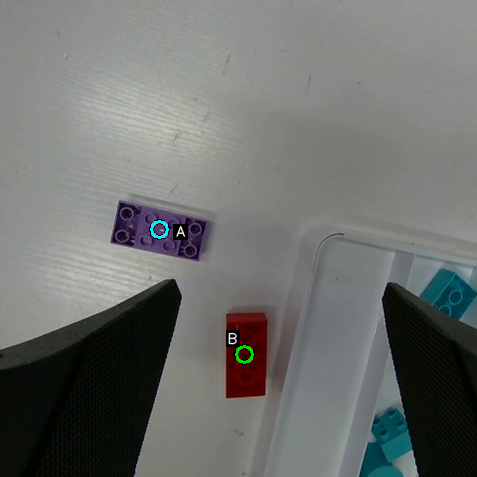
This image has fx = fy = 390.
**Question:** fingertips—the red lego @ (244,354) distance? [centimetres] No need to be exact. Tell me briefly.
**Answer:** Estimated at 18 cm.

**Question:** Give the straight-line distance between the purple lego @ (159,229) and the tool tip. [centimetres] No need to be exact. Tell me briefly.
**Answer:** I estimate 16 cm.

